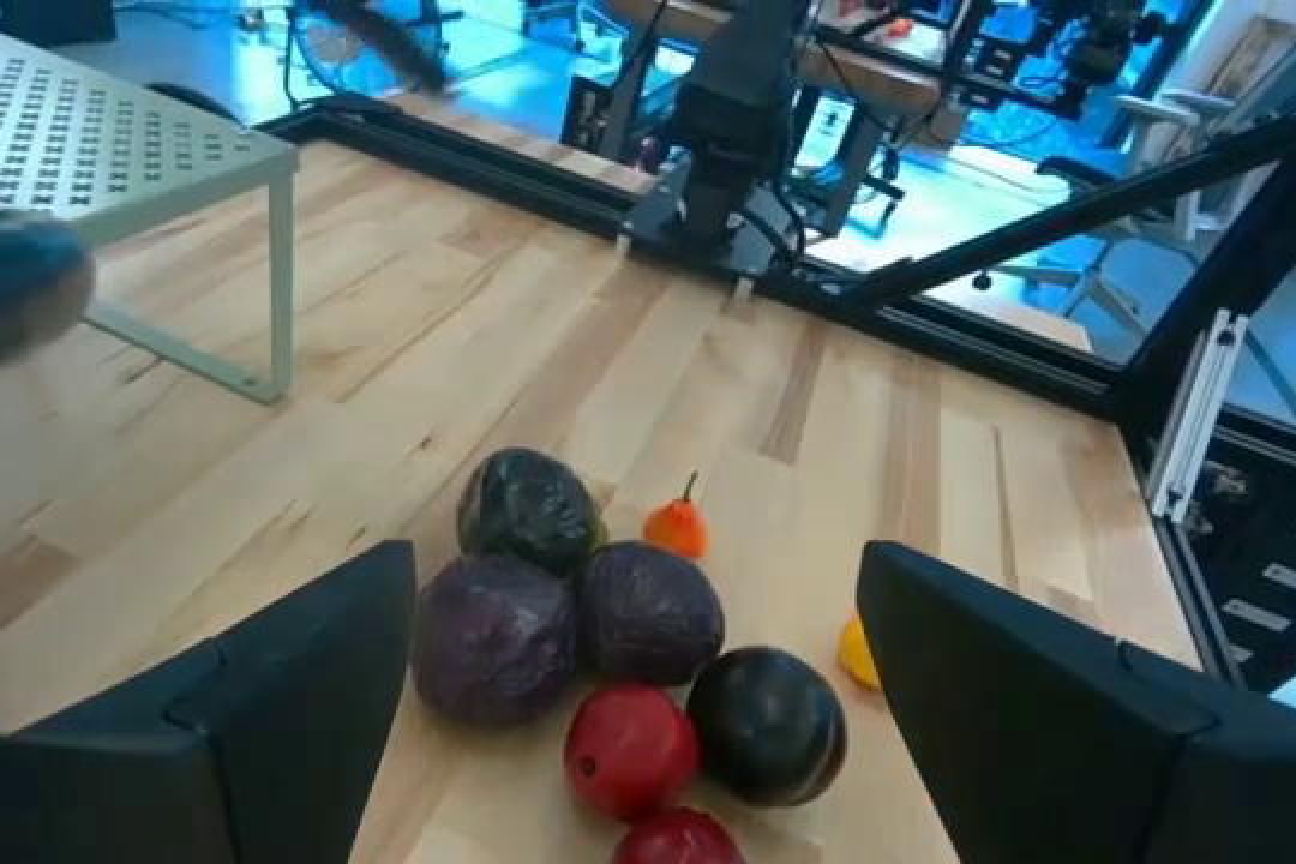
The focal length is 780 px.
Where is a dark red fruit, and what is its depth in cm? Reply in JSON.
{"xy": [632, 742], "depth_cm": 26.2}
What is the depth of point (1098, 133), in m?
3.065
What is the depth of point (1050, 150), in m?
3.215
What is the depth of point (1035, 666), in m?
0.072
